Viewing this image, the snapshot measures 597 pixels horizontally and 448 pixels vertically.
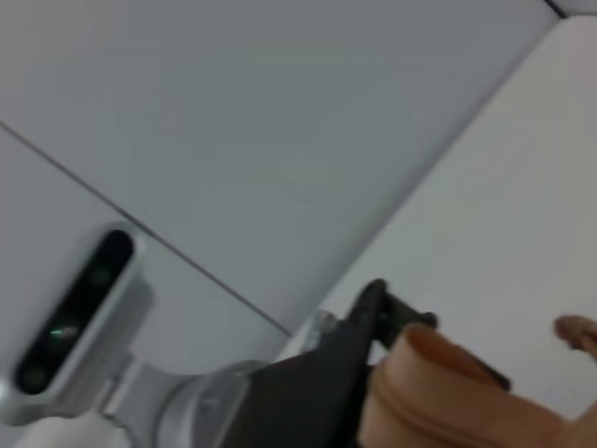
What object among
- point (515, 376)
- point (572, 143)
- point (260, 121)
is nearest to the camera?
point (515, 376)

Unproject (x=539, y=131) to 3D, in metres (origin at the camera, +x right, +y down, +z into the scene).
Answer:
(0.203, -0.079, 0.736)

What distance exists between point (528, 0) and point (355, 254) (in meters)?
0.297

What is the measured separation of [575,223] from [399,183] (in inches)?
9.68

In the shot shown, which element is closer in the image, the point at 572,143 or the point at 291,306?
the point at 572,143

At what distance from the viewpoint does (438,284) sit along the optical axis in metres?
0.707

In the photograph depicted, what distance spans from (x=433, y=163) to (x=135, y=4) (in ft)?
1.069

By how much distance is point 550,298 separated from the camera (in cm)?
59.8

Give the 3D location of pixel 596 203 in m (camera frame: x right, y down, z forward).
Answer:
(0.211, -0.015, 0.623)

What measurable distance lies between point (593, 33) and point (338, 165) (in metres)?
0.255

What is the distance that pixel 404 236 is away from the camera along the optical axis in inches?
31.22

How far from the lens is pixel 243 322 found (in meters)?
0.833

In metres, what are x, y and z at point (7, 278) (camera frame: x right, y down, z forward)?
(-0.259, 0.049, 0.761)

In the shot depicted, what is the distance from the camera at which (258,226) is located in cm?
81.9

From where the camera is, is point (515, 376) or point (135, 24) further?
point (135, 24)

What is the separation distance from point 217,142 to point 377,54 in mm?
173

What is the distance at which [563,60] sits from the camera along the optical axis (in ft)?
2.555

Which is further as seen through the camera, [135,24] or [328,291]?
[328,291]

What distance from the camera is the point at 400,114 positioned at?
830mm

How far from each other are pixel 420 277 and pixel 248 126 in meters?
0.208

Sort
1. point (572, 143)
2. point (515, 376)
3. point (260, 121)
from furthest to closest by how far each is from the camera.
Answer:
point (260, 121) > point (572, 143) > point (515, 376)

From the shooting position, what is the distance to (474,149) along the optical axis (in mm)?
796

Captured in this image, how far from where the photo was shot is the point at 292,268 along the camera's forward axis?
841 millimetres
